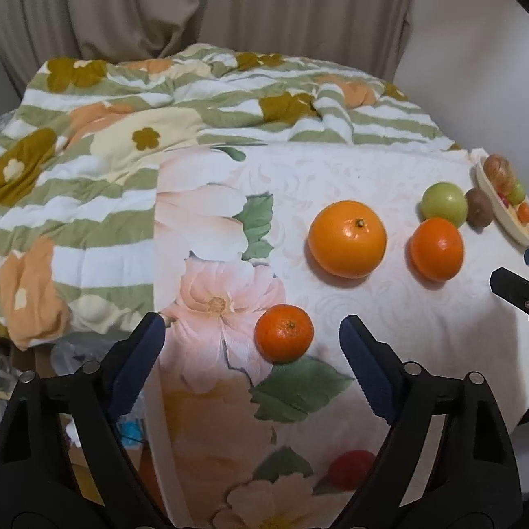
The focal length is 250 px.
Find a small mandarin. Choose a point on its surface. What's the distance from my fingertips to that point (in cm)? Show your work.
Where the fingertips would meet: pixel (253, 314), depth ≈ 13.1 cm
Small mandarin: pixel (285, 333), depth ≈ 13.6 cm
Forward = object depth - fingertip depth = 13.6 - 13.1 = 0.5 cm
Right of the fingertips ≈ 1.8 cm
Down from the fingertips ≈ 1.3 cm
Distance = √(forward² + right² + down²) = √(0.5² + 1.8² + 1.3²) = 2.3 cm
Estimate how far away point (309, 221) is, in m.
0.213
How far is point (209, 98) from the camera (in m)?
0.626
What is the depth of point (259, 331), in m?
0.142
